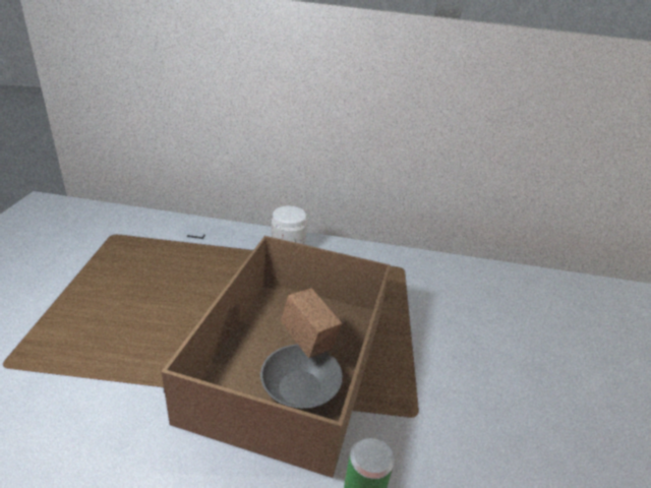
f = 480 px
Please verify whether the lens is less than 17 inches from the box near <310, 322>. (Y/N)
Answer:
N.
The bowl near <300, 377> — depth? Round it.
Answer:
33 inches.
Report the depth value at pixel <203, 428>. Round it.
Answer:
28 inches.
